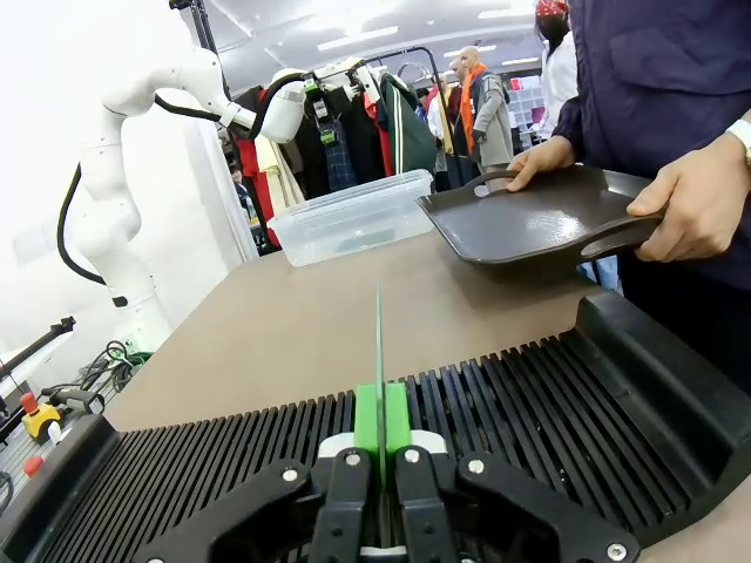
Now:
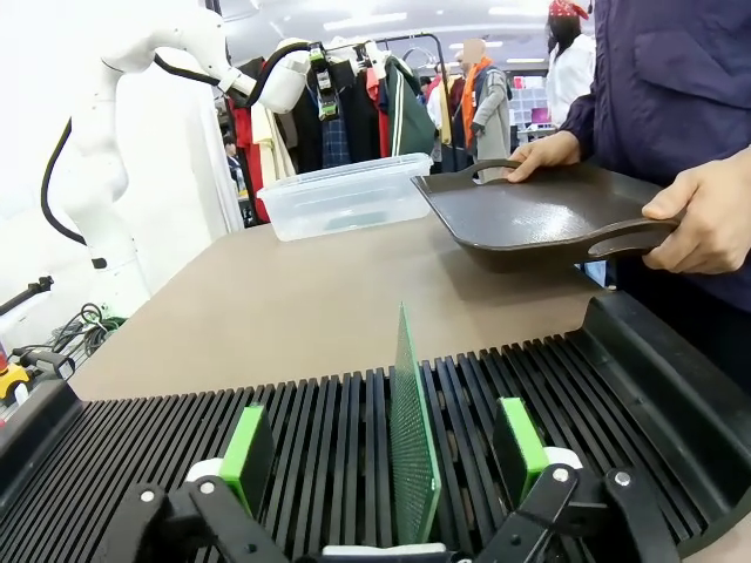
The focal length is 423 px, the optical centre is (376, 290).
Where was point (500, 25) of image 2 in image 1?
[491, 28]
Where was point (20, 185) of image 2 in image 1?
[34, 230]
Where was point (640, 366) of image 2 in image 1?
[626, 359]
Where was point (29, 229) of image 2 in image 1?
[47, 272]
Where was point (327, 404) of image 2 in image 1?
[344, 417]
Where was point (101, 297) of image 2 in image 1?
[124, 334]
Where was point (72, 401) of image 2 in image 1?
[109, 433]
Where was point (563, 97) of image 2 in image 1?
[559, 96]
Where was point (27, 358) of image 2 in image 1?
[57, 397]
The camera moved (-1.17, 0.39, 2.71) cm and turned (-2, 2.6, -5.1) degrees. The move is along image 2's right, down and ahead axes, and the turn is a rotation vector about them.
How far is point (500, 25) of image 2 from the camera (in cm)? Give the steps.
Match in image 1: (491, 28)
Lens distortion: too large to triangulate
Depth by eye: about 541.2 cm
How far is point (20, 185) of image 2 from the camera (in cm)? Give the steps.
Match in image 1: (34, 230)
Lens distortion: too large to triangulate
Depth by eye: about 174.5 cm
